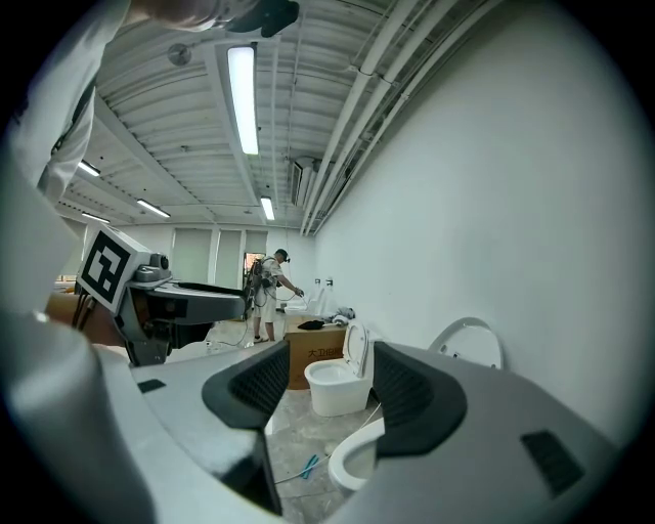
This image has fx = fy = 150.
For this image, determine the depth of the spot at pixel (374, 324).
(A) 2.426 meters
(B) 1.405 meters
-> B
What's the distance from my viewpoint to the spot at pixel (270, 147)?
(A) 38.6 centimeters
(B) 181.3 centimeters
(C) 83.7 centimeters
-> B
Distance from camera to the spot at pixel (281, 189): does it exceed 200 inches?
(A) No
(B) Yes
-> A
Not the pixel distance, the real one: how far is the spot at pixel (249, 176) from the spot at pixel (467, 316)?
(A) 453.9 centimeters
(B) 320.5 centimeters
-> B
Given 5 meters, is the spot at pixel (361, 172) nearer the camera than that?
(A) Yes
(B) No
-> A
